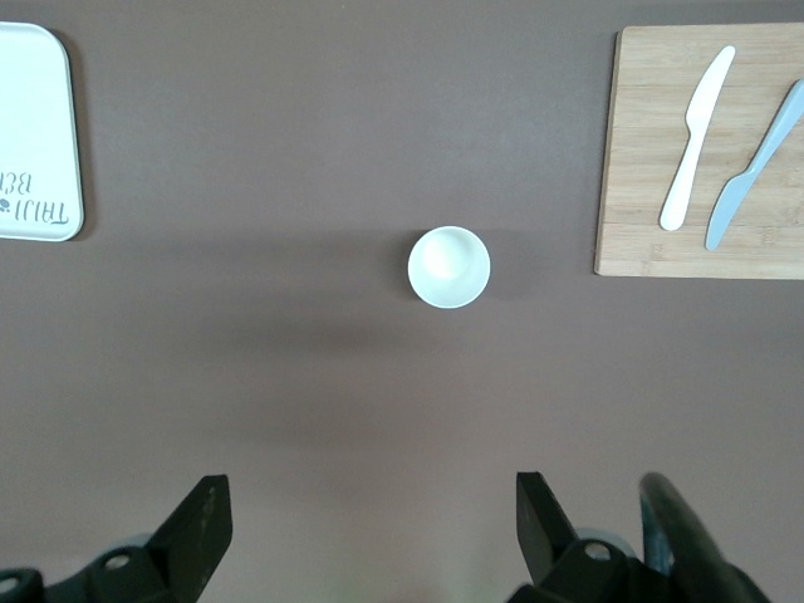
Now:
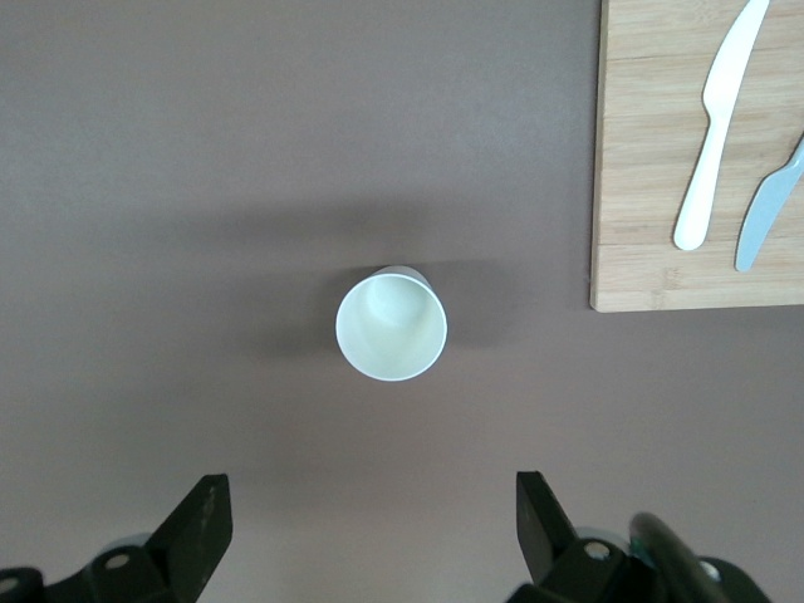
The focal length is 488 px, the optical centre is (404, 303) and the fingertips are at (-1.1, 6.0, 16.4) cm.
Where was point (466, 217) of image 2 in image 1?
[504, 196]
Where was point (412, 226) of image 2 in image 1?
[463, 200]
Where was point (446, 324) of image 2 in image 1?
[491, 265]
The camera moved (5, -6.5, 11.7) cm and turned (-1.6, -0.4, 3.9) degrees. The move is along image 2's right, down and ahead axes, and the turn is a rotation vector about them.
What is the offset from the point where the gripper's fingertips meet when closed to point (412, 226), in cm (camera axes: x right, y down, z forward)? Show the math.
Same point in image 1: (463, 200)
Lens distortion: small
With the camera's turn undone = (463, 200) rotated by (1.6, 0.4, -3.9) degrees = (459, 182)
Parallax in x = 459 - 412 = 47 px
Pixels from centre = 459 - 404 = 55 px
Depth = (focal length * move right - pixels from centre * move ahead) / parallax = (488 * 5 - 55 * 11.7) / 47 = (2440 - 643.5) / 47 = 1796.5 / 47 = 38.2 cm
Right of the camera = (x - centre x) * depth / focal length = (412 - 404) * 38.2 / 488 = 0.6 cm
Down from the camera = (y - centre y) * depth / focal length = (226 - 303) * 38.2 / 488 = -6.0 cm
Offset = (right, down, depth) - fingertips = (0.6, -6.0, 38.2) - (-1.1, 6.0, 16.4) = (1.7, -12.0, 21.8) cm
Between the fingers? no
